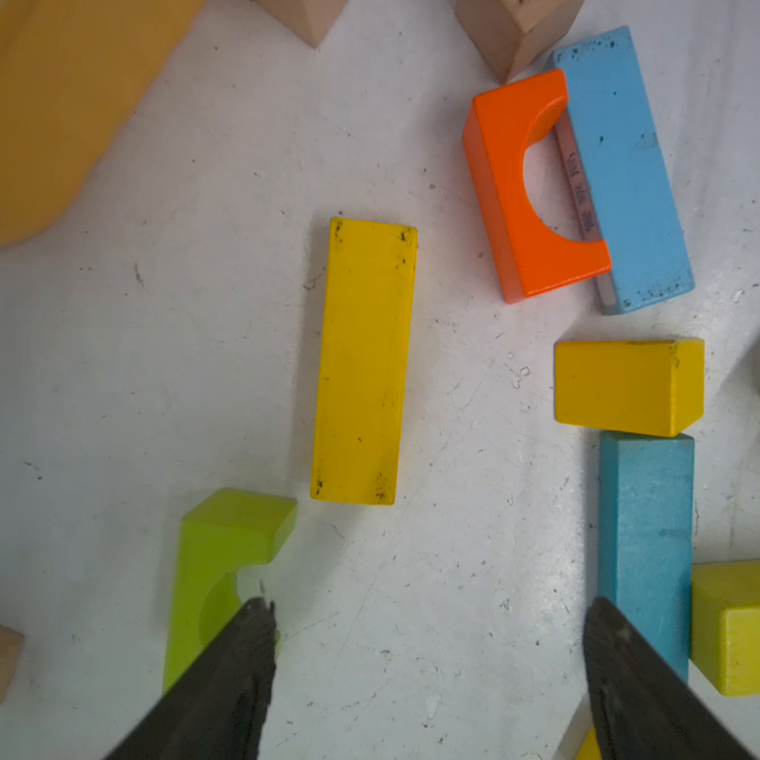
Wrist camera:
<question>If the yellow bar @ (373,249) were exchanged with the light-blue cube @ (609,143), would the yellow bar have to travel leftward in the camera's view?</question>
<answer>no</answer>
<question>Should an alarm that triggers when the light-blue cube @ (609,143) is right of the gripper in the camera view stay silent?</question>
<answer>no</answer>
